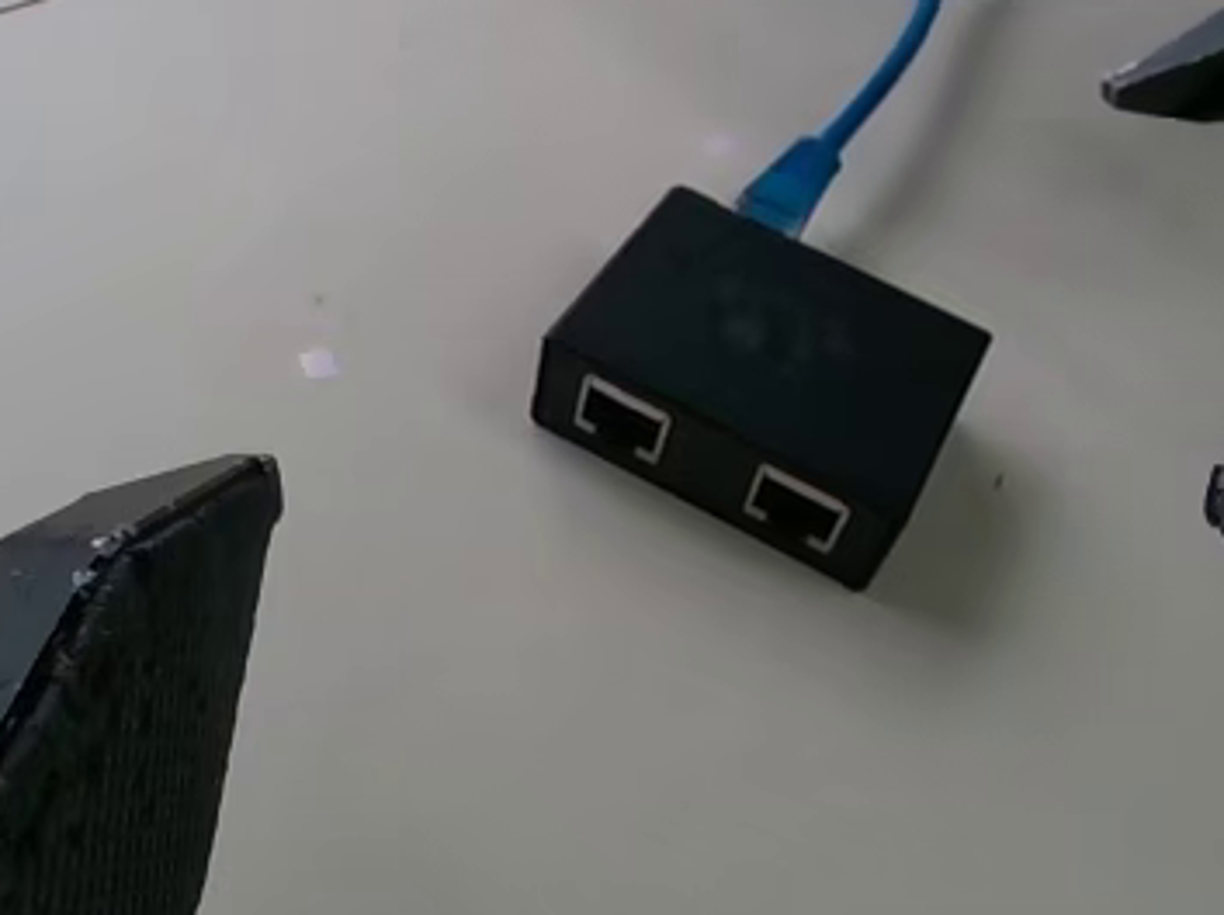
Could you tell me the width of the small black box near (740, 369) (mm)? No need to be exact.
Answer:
59
